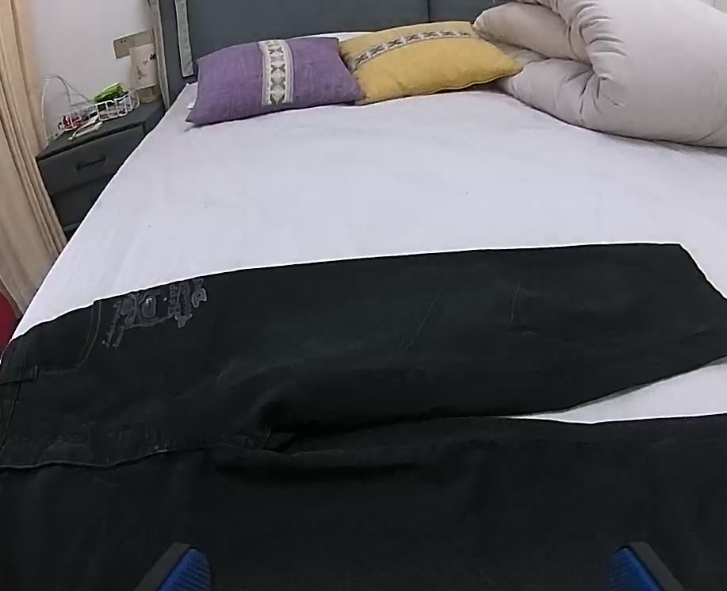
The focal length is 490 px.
### Would the point at (x=181, y=366) be more than 0.2 metres from the camera in this shot?
A) Yes
B) No
A)

### How far away from the viewer does the point at (x=152, y=71) sit?
A) 10.914 metres
B) 6.612 metres
C) 4.005 metres
D) 2.426 metres
D)

### Identify the one closer to the camera: the point at (x=560, y=343) or the point at (x=330, y=191).
A) the point at (x=330, y=191)
B) the point at (x=560, y=343)
B)

### What's the depth to the point at (x=495, y=196)?
A) 0.531 metres
B) 0.830 metres
C) 0.340 metres
D) 1.298 metres
B)

### Ranking the point at (x=594, y=295) and the point at (x=698, y=96) by distance from the camera, which comes out farther?
A) the point at (x=594, y=295)
B) the point at (x=698, y=96)
B)

### what's the real distance the point at (x=181, y=366) to the point at (x=495, y=196)
A) 0.326 metres
B) 0.595 metres
B)

